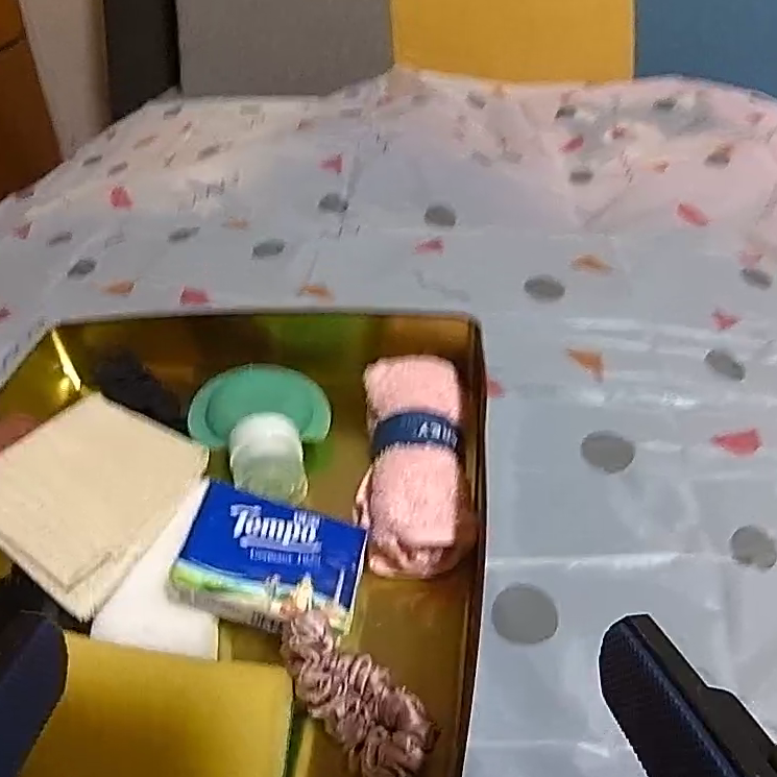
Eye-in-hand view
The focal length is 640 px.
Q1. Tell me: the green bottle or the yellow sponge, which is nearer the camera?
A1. yellow sponge

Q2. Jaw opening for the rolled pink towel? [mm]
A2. 41

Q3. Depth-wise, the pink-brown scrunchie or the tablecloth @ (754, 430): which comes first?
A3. pink-brown scrunchie

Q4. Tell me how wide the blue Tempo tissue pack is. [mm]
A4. 72

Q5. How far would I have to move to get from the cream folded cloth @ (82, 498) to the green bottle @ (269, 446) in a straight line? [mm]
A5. 91

